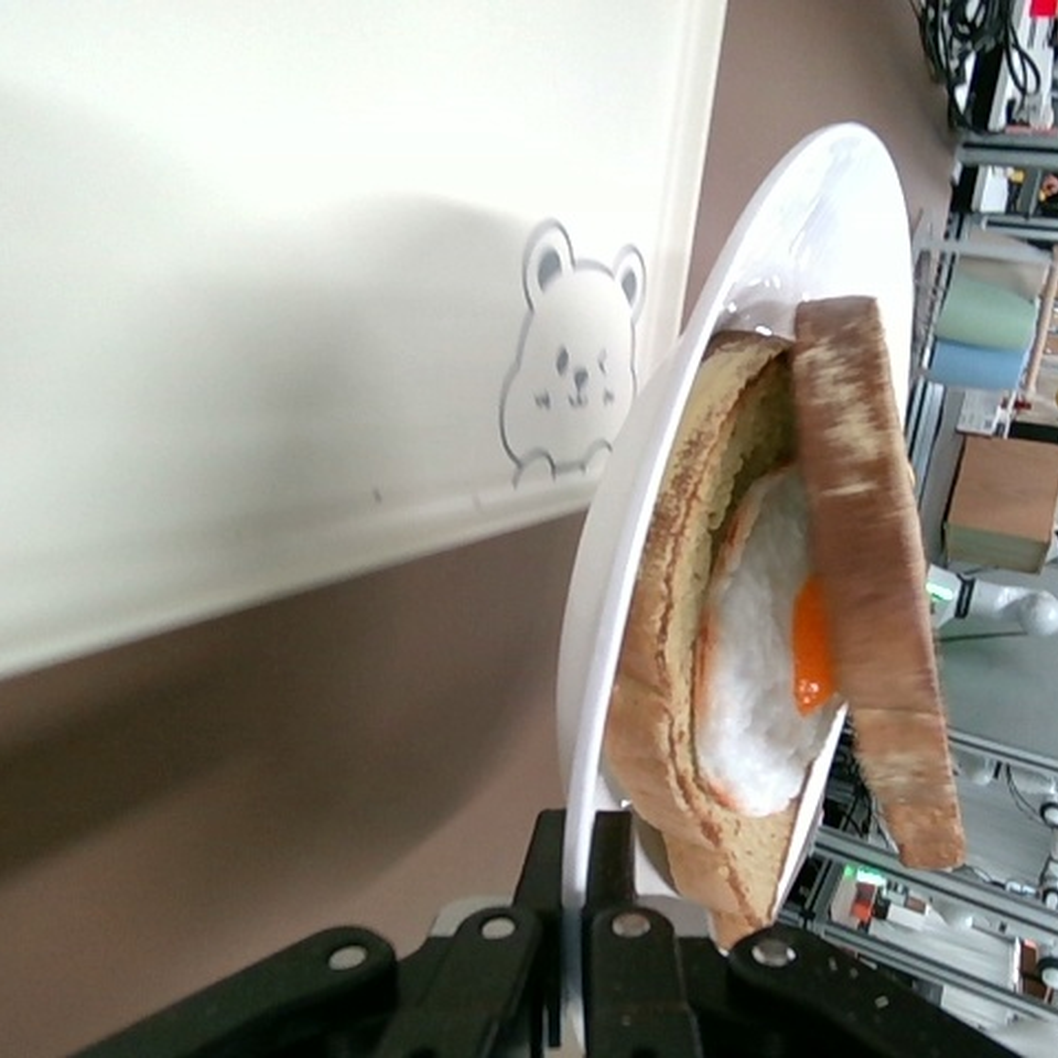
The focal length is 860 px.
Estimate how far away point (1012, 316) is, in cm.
101.8
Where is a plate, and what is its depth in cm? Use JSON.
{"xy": [823, 230], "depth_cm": 20.8}
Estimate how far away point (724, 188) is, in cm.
46.0
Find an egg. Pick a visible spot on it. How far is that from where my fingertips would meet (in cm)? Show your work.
Where the fingertips would meet: at (583, 861), depth ≈ 16.4 cm
Egg: at (765, 717), depth ≈ 18.3 cm
Forward = object depth - fingertip depth = 18.3 - 16.4 = 1.9 cm
Right of the fingertips ≈ 3.8 cm
Down from the fingertips ≈ -2.4 cm
Total distance = √(forward² + right² + down²) = √(1.9² + 3.8² + (-2.4)²) = 4.9 cm
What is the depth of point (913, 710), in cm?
16.5
